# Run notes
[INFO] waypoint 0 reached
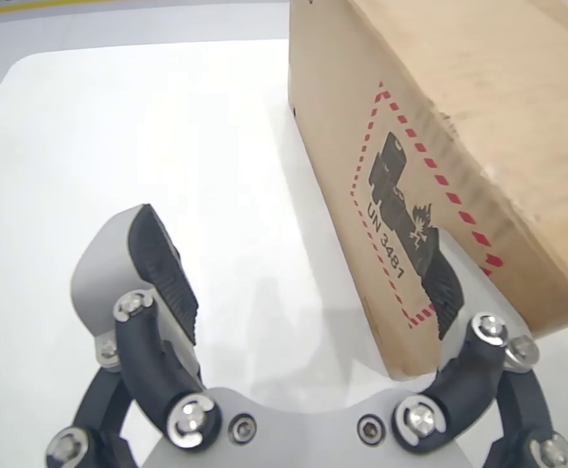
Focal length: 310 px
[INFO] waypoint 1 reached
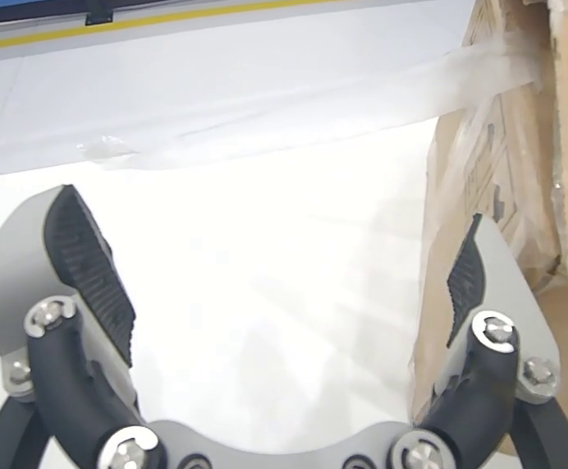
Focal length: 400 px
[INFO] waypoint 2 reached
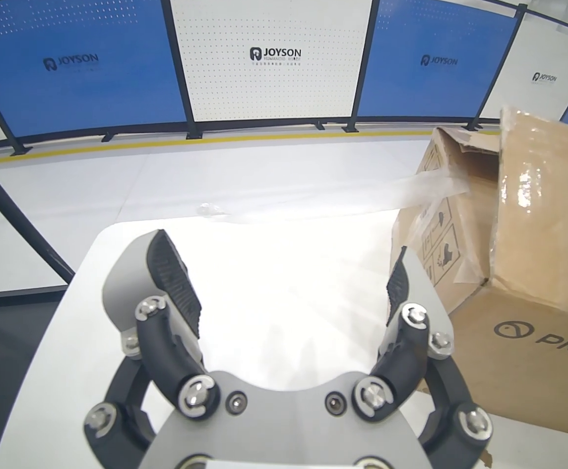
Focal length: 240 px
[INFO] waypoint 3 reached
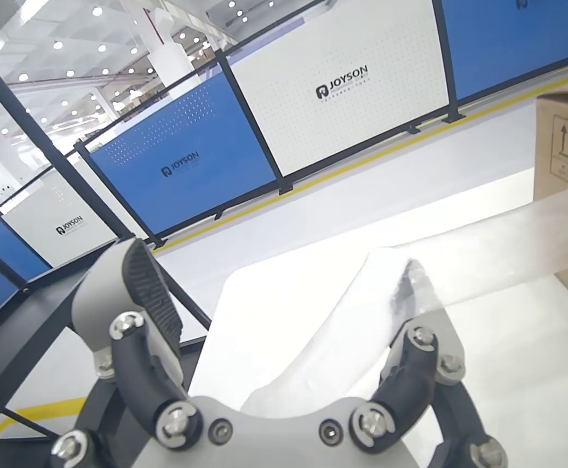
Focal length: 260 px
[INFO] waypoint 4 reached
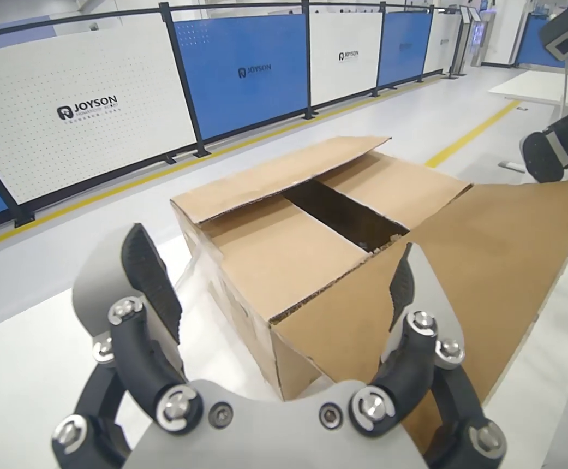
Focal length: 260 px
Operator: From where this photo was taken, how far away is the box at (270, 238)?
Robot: Its depth is about 0.257 metres.
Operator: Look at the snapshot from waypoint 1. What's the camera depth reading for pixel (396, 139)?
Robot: Roughly 0.365 metres from the viewpoint.
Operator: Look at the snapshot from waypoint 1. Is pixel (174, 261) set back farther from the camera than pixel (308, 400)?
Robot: yes
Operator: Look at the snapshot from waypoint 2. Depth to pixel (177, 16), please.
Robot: 1.555 metres.
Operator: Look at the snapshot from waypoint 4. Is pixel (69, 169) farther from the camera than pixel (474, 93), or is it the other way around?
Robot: Pixel (474, 93) sits farther back.
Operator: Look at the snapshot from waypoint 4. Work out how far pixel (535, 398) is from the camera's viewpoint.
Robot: 0.269 metres or so.
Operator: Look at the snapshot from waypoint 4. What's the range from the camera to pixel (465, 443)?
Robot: I'd say 0.062 metres.
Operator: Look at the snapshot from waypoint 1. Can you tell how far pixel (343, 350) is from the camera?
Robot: Approximately 0.250 metres.
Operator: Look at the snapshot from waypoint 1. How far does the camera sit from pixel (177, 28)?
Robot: About 1.844 metres.
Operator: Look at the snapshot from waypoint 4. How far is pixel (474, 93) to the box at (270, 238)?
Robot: Close to 5.007 metres.
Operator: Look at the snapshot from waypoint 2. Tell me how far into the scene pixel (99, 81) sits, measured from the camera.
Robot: Looks like 1.698 metres.
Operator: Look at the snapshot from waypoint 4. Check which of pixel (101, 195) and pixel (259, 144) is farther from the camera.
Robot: Pixel (259, 144) is the farther one.
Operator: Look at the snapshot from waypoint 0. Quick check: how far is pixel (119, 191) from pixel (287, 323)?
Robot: Looks like 0.191 metres.
